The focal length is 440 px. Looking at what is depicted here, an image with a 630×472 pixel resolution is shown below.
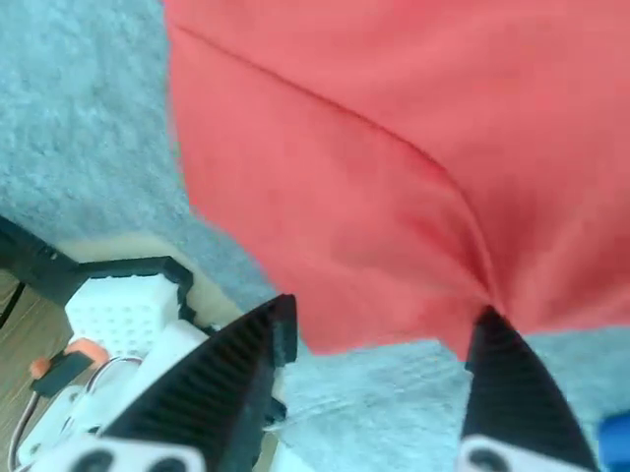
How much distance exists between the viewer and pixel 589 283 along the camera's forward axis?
0.128 meters

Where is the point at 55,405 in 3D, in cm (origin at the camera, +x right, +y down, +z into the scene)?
(-14.2, 8.9, 23.3)

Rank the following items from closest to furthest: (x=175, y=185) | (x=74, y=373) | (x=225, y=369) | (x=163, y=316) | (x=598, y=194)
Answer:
(x=225, y=369) < (x=598, y=194) < (x=175, y=185) < (x=163, y=316) < (x=74, y=373)

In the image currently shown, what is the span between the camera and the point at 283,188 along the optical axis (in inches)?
5.76

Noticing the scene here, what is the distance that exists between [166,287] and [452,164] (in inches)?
5.32

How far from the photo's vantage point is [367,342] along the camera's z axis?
0.596 feet

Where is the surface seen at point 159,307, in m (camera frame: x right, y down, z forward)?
(-0.073, 0.031, 0.194)

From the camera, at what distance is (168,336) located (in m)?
0.201

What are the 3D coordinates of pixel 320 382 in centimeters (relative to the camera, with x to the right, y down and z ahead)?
(-0.3, 7.4, 22.5)

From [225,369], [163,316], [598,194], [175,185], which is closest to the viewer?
[225,369]

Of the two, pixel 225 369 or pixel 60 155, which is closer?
pixel 225 369

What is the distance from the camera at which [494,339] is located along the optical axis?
0.355 ft

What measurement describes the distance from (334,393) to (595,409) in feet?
0.382

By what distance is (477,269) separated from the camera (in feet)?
0.445

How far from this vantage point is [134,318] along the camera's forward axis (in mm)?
201

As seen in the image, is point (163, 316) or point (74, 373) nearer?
point (163, 316)

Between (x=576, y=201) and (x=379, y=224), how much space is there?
5.5 cm

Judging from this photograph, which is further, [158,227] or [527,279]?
[158,227]

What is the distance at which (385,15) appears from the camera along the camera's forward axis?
107 millimetres

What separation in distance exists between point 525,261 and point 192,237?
0.403 ft

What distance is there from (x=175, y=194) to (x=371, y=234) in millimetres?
76

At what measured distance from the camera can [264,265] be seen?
17.0 centimetres

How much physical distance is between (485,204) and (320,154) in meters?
0.051
